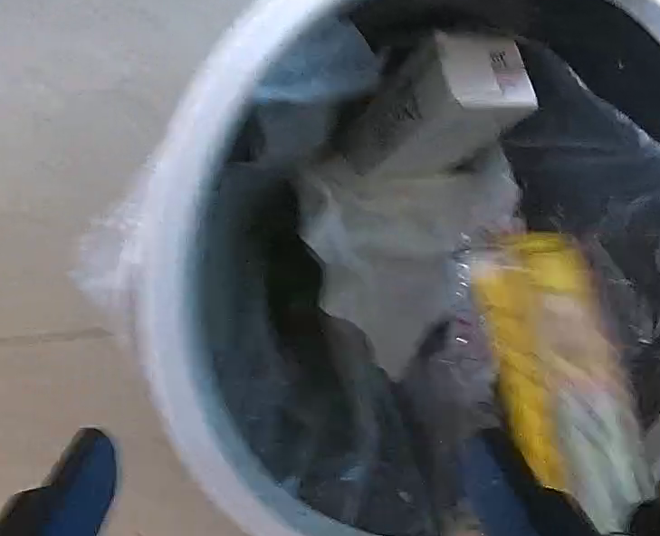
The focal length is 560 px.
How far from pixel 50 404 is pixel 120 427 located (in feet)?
0.22

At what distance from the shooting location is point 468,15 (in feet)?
0.67

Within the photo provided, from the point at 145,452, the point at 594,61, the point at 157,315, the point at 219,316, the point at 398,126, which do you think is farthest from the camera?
the point at 145,452

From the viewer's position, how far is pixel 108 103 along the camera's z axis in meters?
0.38

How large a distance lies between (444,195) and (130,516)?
1.311ft

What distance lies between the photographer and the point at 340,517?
18.6 centimetres

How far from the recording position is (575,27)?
19.5cm

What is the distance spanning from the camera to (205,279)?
0.536ft

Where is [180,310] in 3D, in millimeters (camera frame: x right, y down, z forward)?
(-41, 12, 149)

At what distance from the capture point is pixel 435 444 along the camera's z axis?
0.787ft

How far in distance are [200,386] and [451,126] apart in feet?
0.53

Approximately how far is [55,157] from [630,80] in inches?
14.98

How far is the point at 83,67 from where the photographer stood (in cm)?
36.6

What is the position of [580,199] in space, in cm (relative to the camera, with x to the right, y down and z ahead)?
(13.4, -3.7, 27.2)

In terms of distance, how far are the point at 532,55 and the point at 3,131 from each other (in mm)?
371

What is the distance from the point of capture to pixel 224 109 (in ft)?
0.45

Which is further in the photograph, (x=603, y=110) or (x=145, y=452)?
(x=145, y=452)

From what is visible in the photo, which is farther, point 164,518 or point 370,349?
point 164,518

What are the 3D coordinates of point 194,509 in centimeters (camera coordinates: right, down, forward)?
(-12.3, 22.3, 46.3)

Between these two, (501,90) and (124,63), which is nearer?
(501,90)

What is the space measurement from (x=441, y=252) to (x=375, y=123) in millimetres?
76

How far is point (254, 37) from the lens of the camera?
135mm

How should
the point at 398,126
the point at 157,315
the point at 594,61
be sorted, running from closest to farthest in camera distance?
1. the point at 157,315
2. the point at 594,61
3. the point at 398,126
